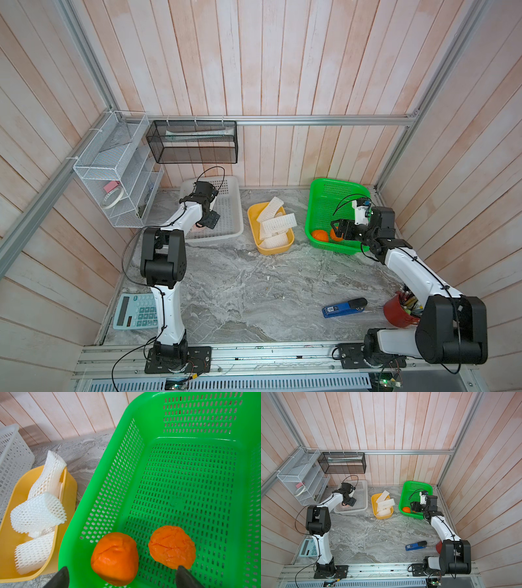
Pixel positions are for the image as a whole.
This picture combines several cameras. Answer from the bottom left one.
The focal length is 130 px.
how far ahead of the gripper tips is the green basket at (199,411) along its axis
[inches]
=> 9.4 inches.
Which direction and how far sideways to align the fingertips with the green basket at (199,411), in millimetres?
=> Right: 145 millimetres.
